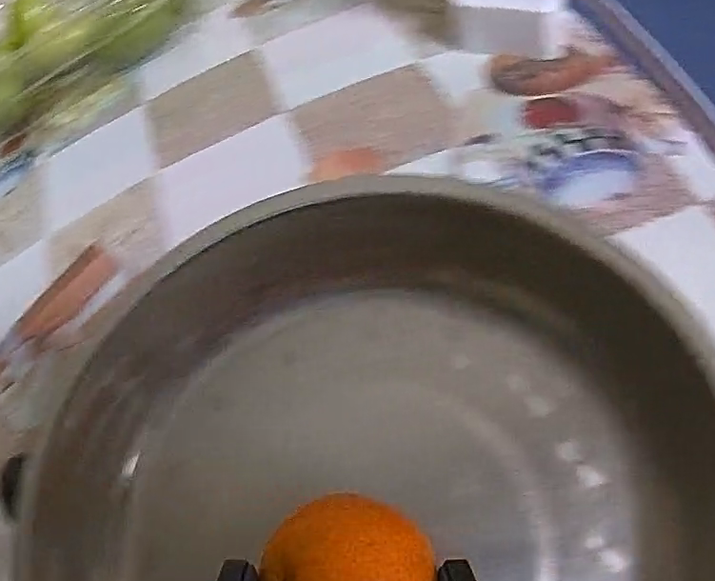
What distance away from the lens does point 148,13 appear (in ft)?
0.951

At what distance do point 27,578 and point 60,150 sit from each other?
0.236 meters

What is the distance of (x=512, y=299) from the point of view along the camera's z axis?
185mm

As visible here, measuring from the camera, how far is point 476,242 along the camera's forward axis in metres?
0.184

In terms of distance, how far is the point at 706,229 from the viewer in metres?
0.190

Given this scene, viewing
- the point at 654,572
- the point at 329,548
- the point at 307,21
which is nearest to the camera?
the point at 329,548

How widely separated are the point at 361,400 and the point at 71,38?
259 mm

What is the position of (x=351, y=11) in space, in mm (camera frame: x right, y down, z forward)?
(-2, -153, 291)

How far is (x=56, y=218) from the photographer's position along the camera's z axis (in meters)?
0.272

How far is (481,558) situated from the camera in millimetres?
158

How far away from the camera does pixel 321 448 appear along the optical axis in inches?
7.30

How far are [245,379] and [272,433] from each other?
23 millimetres

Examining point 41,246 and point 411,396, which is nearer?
point 411,396

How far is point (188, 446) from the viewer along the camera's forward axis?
0.195 meters

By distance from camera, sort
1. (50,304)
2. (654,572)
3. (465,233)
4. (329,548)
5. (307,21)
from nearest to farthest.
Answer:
(329,548) < (654,572) < (465,233) < (50,304) < (307,21)

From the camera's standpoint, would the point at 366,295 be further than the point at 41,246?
No

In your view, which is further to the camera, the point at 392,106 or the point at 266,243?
the point at 392,106

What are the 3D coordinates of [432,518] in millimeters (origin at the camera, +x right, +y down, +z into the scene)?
(23, 69, 167)

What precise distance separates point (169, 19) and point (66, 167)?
0.104m

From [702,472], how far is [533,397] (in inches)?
2.31

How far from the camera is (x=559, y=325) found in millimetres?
177

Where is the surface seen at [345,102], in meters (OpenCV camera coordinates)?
(-0.005, -0.086, 0.257)

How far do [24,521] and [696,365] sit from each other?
0.710 feet
